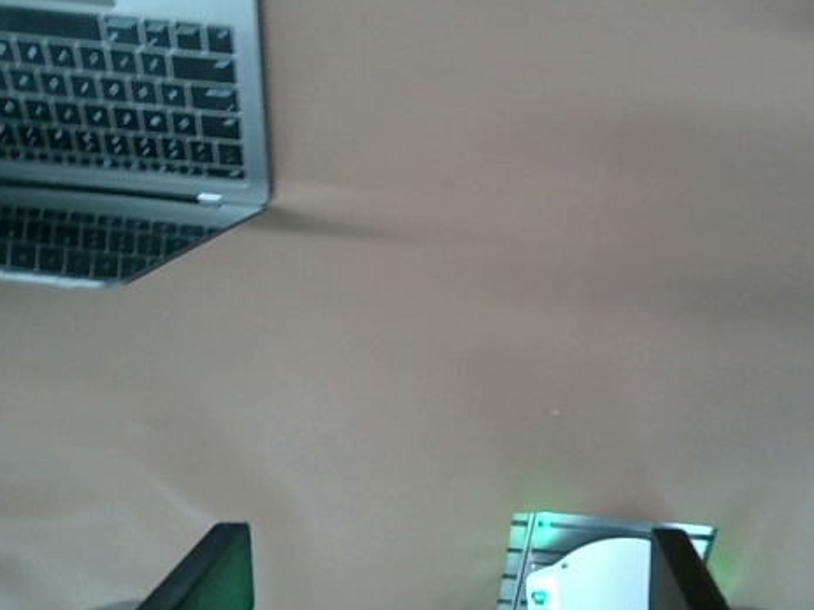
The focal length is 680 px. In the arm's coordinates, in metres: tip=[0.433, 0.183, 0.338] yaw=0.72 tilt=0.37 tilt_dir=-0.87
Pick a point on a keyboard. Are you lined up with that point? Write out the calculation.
Keyboard: at (107, 92)
Spot straight below the gripper: (482, 149)
Error right in the image ~ -0.242 m
Error up in the image ~ 0.045 m
Image right, in the arm's axes = (cos(yaw), sin(yaw)) = (cos(0.72), sin(0.72)) = (0.752, 0.659)
Image up, in the arm's axes = (-sin(yaw), cos(yaw)) = (-0.659, 0.752)
Move = error right * image right + error up * image up = -0.242 * (0.752, 0.659) + 0.045 * (-0.659, 0.752) = (-0.212, -0.126) m
Target = tip + move = (0.433, 0.183) + (-0.212, -0.126) = (0.221, 0.057) m
Length of the move = sqrt((-0.212)**2 + (-0.126)**2) = 0.247 m
Lined up (within 0.02 m)? 0.247 >= 0.02, so no
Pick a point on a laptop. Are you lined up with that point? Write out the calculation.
Laptop: at (100, 134)
Spot straight below the gripper: (482, 149)
Error right in the image ~ -0.256 m
Error up in the image ~ 0.017 m
Image right, in the arm's axes = (cos(yaw), sin(yaw)) = (cos(0.72), sin(0.72)) = (0.752, 0.659)
Image up, in the arm's axes = (-sin(yaw), cos(yaw)) = (-0.659, 0.752)
Move = error right * image right + error up * image up = -0.256 * (0.752, 0.659) + 0.017 * (-0.659, 0.752) = (-0.204, -0.156) m
Target = tip + move = (0.433, 0.183) + (-0.204, -0.156) = (0.229, 0.027) m
Length of the move = sqrt((-0.204)**2 + (-0.156)**2) = 0.257 m
Lined up (within 0.02 m)? 0.257 >= 0.02, so no
